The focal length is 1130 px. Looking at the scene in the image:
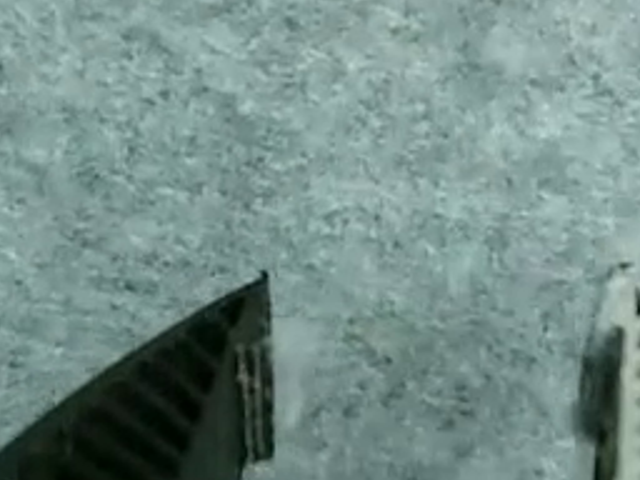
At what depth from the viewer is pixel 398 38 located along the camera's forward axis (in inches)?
5.70

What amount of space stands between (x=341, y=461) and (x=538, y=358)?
3.4 centimetres

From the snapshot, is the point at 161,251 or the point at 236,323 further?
the point at 161,251

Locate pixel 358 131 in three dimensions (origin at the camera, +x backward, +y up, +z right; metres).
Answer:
(-0.151, 0.015, 0.005)

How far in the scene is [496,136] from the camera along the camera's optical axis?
15.1cm

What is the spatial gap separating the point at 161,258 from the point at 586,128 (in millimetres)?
61

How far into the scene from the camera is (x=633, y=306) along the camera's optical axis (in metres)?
0.119

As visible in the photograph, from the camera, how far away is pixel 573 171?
0.153 meters

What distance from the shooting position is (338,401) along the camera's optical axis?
17.1 centimetres

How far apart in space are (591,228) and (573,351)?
0.066 ft

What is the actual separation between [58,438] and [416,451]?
81 mm

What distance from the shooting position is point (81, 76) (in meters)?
0.148

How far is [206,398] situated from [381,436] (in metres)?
0.063

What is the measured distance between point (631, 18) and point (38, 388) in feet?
0.327

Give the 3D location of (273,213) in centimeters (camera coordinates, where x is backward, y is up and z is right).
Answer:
(-15.7, 0.4, -0.6)

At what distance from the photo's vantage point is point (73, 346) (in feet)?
0.547

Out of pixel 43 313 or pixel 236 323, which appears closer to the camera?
pixel 236 323

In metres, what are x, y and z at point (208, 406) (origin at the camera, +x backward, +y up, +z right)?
(-0.115, -0.017, -0.011)

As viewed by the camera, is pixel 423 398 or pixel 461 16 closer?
pixel 461 16

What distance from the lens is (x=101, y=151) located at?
153 mm

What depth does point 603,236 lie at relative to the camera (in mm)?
157
